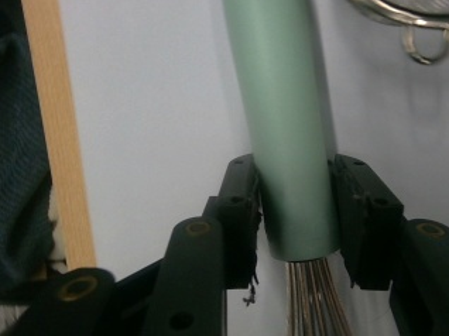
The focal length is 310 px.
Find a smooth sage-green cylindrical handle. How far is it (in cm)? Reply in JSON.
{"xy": [274, 43], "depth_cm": 8.1}
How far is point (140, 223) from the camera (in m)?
0.127
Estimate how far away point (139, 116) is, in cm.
12.1
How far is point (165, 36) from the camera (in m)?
0.116
